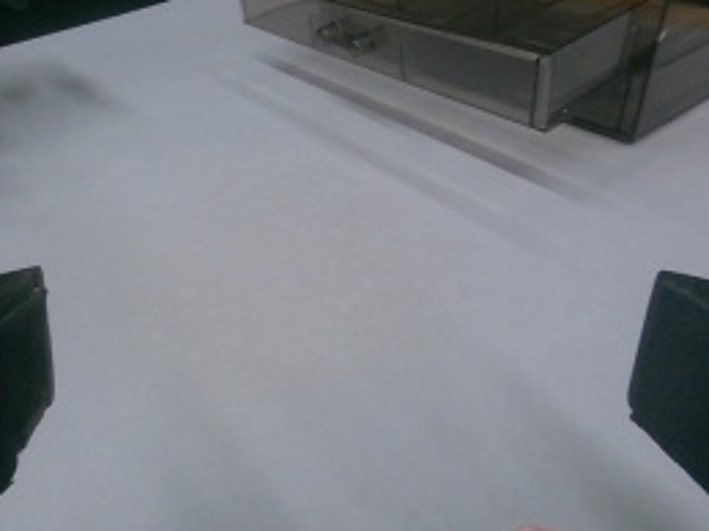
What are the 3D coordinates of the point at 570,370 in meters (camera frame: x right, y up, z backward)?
(0.066, -0.032, -0.193)

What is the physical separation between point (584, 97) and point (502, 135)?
0.058 metres

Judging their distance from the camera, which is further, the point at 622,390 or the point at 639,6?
the point at 639,6

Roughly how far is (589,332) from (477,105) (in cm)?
11.0

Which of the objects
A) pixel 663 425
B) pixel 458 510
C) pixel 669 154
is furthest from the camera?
pixel 669 154

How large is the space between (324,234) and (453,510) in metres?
0.127

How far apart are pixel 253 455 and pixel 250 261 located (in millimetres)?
90

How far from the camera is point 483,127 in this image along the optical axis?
319 mm

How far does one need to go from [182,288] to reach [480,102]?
0.483 ft

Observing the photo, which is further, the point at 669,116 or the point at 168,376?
the point at 669,116

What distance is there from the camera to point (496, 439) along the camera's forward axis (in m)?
0.174

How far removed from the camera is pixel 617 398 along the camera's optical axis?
0.185 metres

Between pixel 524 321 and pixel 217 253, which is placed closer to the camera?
pixel 524 321

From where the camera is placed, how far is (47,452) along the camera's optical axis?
0.562 ft

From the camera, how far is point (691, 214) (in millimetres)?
253

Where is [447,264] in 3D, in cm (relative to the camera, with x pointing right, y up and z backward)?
(3.5, 0.1, -23.5)

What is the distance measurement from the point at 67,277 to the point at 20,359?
17.9cm

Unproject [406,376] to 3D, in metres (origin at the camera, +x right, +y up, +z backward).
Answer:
(0.016, -0.035, -0.193)

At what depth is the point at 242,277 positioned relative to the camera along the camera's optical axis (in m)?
0.232

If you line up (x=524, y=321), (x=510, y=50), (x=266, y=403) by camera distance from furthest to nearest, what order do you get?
(x=510, y=50)
(x=524, y=321)
(x=266, y=403)

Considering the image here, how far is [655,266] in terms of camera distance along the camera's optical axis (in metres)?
0.230

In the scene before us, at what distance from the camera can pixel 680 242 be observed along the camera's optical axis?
0.786 ft

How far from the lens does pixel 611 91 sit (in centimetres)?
28.4
